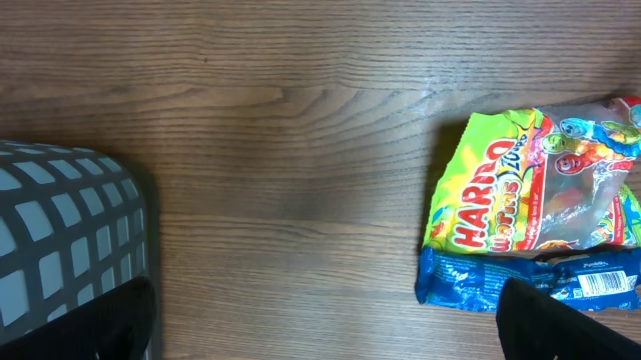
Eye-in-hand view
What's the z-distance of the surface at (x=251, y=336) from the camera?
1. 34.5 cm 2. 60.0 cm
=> 1
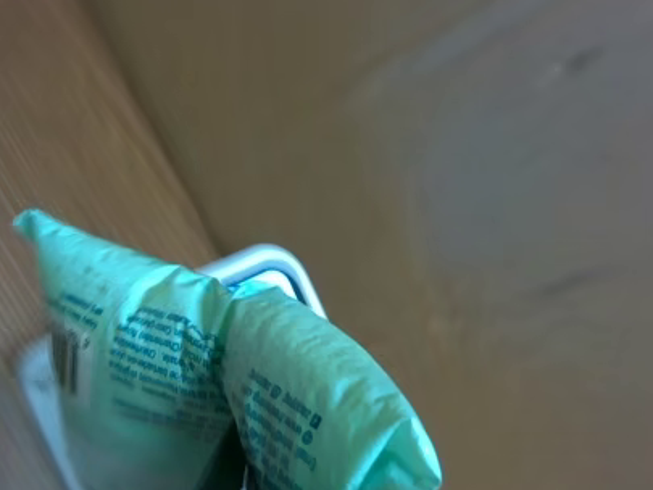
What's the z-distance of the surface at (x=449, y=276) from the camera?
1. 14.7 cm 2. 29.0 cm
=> 2
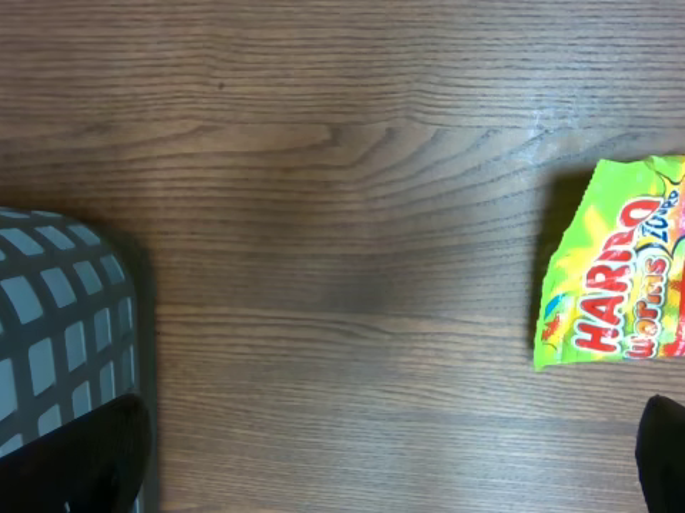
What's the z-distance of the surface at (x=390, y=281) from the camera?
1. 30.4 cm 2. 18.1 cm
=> 1
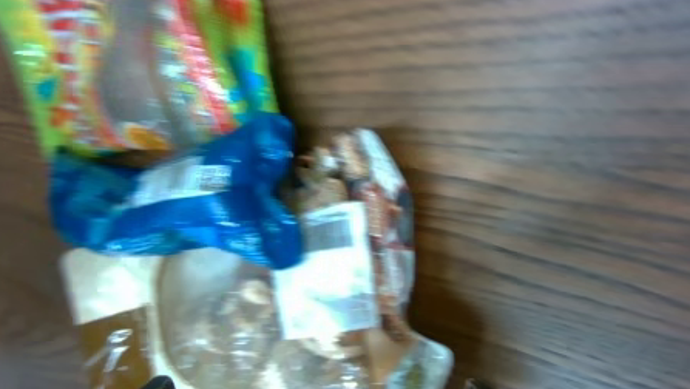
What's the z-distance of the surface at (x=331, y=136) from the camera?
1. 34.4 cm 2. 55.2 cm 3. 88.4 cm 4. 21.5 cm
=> 4
